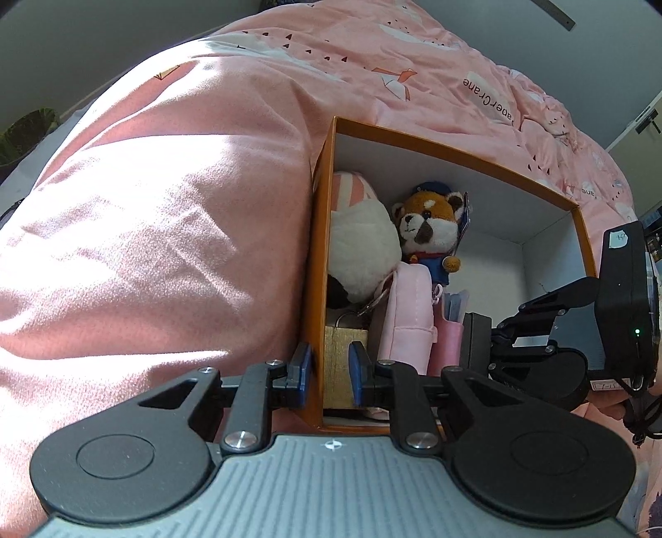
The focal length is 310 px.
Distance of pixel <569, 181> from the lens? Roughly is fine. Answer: About 23 inches from the camera.
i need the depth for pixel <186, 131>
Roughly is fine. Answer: It's about 7 inches away.
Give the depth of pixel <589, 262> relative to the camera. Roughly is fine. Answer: About 10 inches.
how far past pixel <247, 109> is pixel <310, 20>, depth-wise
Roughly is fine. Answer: 12 inches, approximately.
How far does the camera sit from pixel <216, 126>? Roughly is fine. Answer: About 7 inches from the camera.
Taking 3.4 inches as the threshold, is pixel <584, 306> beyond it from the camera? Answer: yes
